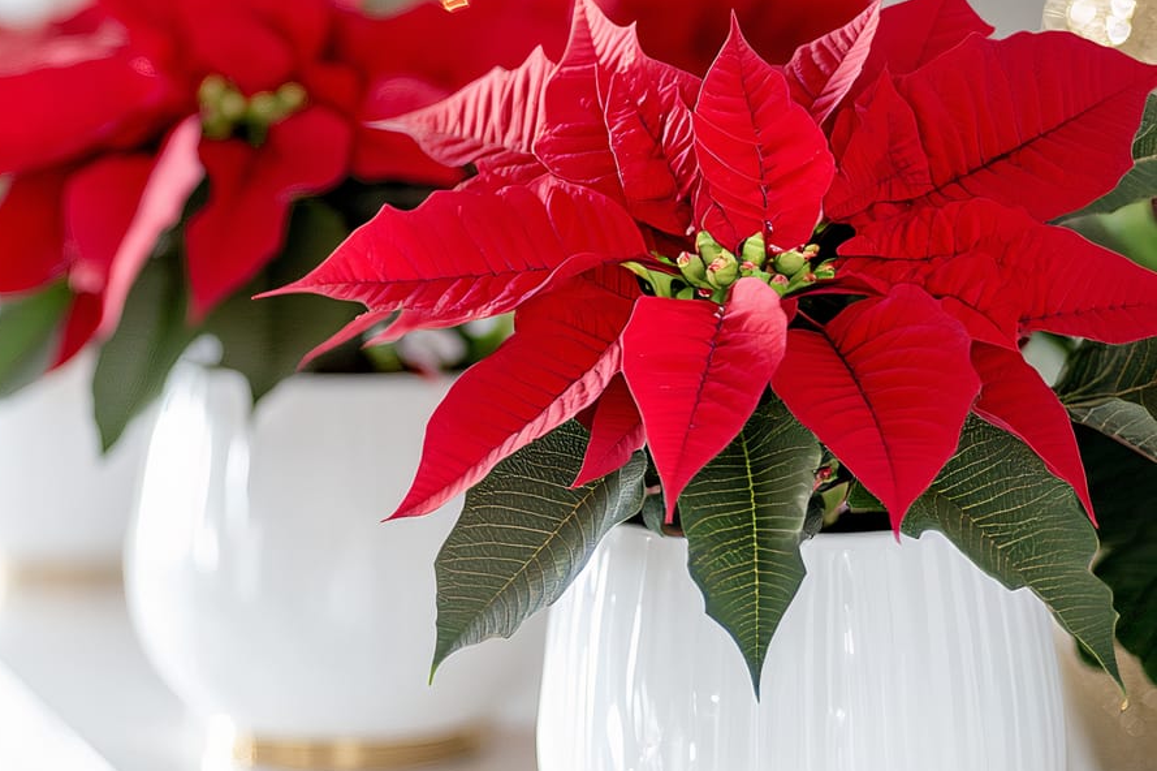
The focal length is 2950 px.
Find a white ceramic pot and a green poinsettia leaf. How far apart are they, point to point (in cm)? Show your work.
White ceramic pot: pixel (801, 766), depth ≈ 79.7 cm
Green poinsettia leaf: pixel (750, 528), depth ≈ 75.2 cm
Gap across the image ≈ 7.0 cm
Depth gap = 79.7 − 75.2 = 4.5 cm
Straight-line distance = √(gap across the image² + depth gap²) = √(7.0² + 4.5²) = 8.3 cm
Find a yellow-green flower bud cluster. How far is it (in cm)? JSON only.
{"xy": [750, 263], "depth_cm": 77.7}
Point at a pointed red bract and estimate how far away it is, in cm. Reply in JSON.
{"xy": [476, 252], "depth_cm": 78.3}
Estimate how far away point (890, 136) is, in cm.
78.1
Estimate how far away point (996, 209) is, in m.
0.76
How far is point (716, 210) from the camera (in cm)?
78.1
